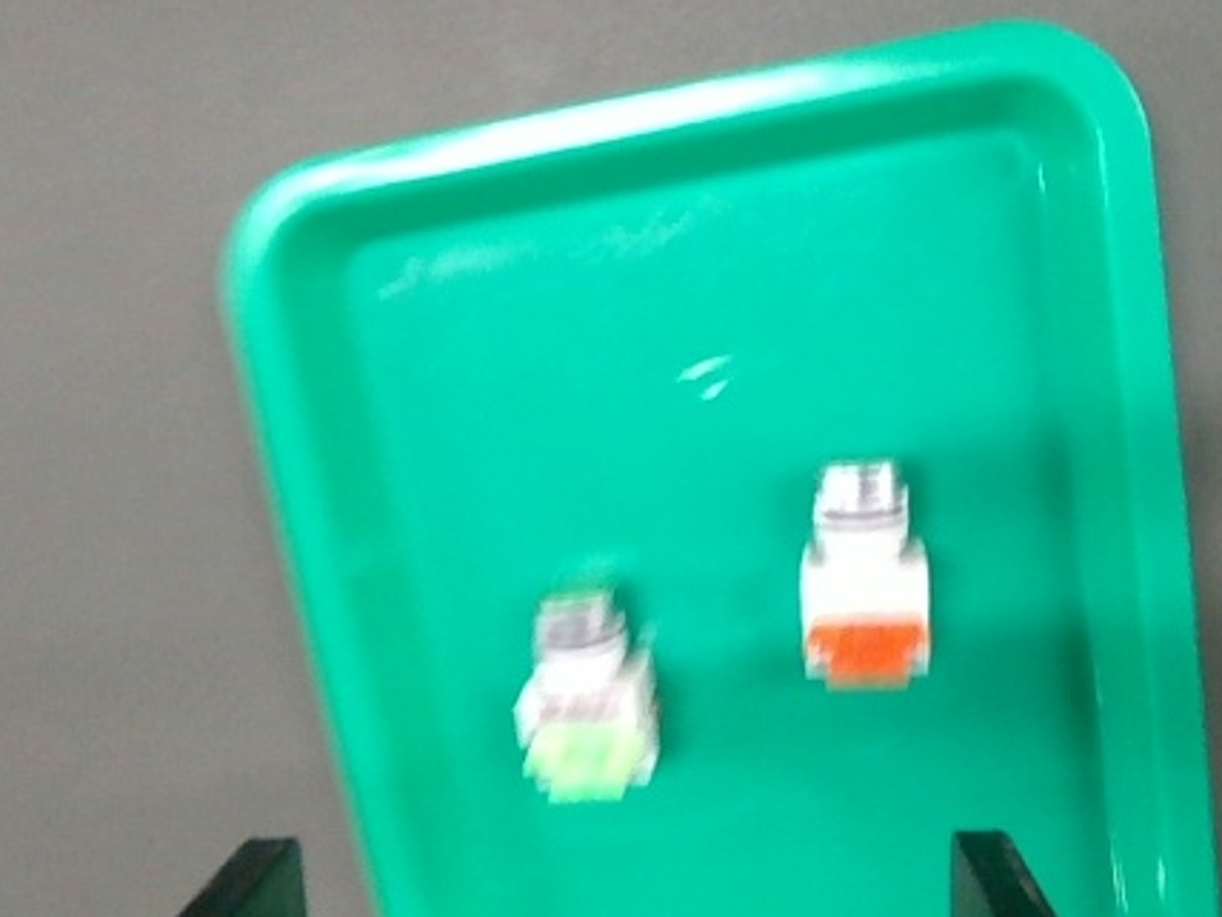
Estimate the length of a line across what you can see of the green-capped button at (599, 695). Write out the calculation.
Actual size ≈ 4.2 cm
Edges: (521, 695), (655, 695)
Apparent size = 655 - 521 = 134 px
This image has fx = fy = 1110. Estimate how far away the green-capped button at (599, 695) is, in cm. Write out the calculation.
Depth = focal length · actual size / apparent size = 1110 · 4.2 / 134 = 34.8 cm
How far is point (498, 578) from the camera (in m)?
0.367
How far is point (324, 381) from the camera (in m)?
0.343
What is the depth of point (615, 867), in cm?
38.4
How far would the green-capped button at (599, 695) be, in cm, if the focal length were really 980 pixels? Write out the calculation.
Depth = focal length · actual size / apparent size = 980 · 4.2 / 134 = 30.7 cm
